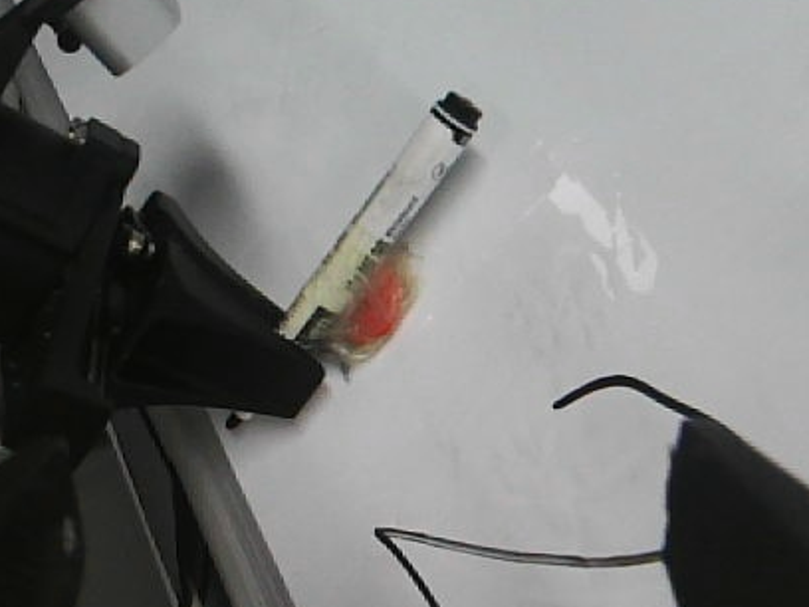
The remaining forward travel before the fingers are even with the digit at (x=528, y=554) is 4.8 in.
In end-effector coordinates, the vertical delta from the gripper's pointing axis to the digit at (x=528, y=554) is 4.2 in down.
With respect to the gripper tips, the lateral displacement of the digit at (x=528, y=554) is 1.7 in to the right.
